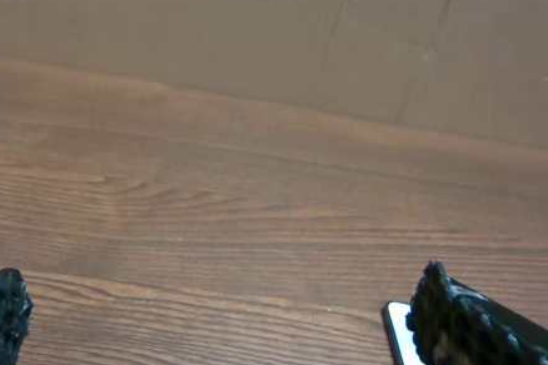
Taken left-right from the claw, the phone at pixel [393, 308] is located 12.5 cm to the right.
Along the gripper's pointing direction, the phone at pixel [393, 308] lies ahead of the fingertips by 15.2 cm.
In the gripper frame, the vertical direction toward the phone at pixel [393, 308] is down.
